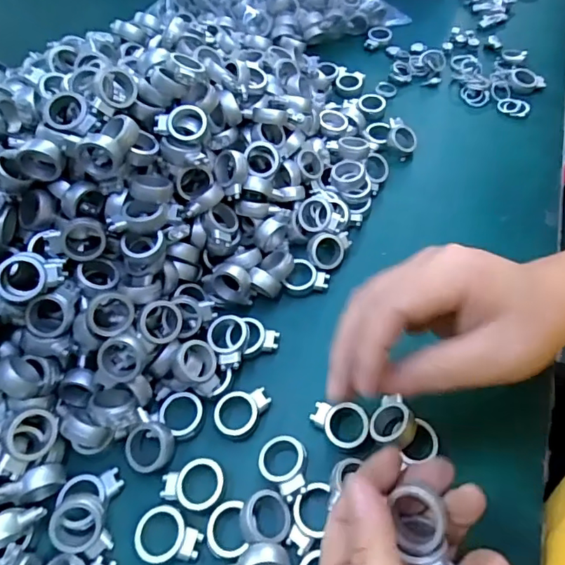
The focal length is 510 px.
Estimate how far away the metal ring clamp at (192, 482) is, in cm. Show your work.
Endpoints: (161, 490), (224, 490)
Actual size ≈ 3.4 cm
Size in pixels = 224 - 161 = 63 px
Depth = focal length * actual size / size in pixels = 510 * 3.4 / 63 = 27.5 cm
